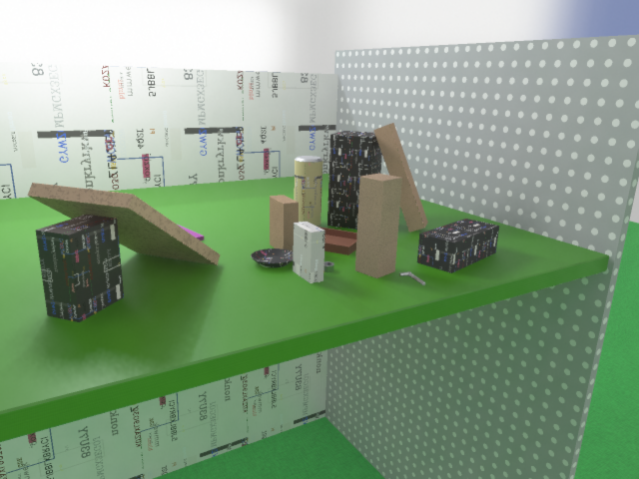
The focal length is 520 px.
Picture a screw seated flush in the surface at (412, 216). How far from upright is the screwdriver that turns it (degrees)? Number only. 90
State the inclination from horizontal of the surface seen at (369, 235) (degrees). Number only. 90
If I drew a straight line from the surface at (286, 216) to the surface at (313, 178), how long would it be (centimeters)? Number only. 16.1
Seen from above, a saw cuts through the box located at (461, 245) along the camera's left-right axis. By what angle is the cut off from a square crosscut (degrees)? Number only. 44
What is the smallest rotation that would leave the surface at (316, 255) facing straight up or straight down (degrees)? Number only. 90
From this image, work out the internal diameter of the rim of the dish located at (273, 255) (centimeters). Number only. 6.8
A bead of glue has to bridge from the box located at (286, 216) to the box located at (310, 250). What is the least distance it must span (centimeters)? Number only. 7.4
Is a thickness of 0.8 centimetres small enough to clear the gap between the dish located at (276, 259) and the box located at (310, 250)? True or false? true
